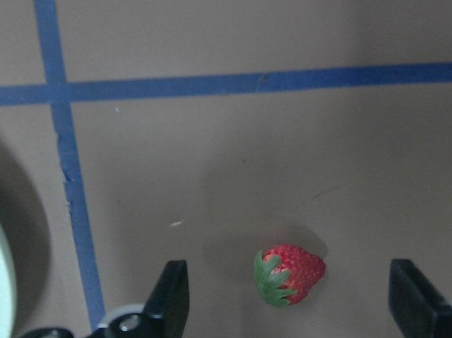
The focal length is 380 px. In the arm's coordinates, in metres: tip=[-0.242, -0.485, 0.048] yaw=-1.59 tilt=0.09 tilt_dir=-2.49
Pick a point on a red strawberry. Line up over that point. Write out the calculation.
Red strawberry: pixel (288, 271)
Going straight down, the gripper lands at: (278, 226)
Error right in the image ≈ 0.003 m
Error up in the image ≈ -0.017 m
Image right, in the arm's axes = (cos(yaw), sin(yaw)) = (cos(-1.59), sin(-1.59)) = (-0.019, -1.000)
Image up, in the arm's axes = (-sin(yaw), cos(yaw)) = (1.000, -0.019)
Move = error right × image right + error up × image up = 0.003 × (-0.019, -1.000) + (-0.017) × (1.000, -0.019) = (-0.017, -0.003) m
New position = tip + move = (-0.242, -0.485) + (-0.017, -0.003) = (-0.259, -0.488) m
Length of the move = √((-0.017)² + (-0.003)²) = 0.017 m
Already lined up (within 0.02 m)? 0.017 < 0.02, so yes
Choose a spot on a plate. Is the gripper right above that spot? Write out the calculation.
Plate: pixel (2, 269)
Going straight down, the gripper lands at: (278, 226)
Error right in the image ≈ -0.137 m
Error up in the image ≈ -0.011 m
Image right, in the arm's axes = (cos(yaw), sin(yaw)) = (cos(-1.59), sin(-1.59)) = (-0.019, -1.000)
Image up, in the arm's axes = (-sin(yaw), cos(yaw)) = (1.000, -0.019)
Move = error right × image right + error up × image up = -0.137 × (-0.019, -1.000) + (-0.011) × (1.000, -0.019) = (-0.008, 0.137) m
New position = tip + move = (-0.242, -0.485) + (-0.008, 0.137) = (-0.250, -0.348) m
Length of the move = √((-0.008)² + 0.137²) = 0.137 m
Lined up (within 0.02 m)? 0.137 ≥ 0.02, so no
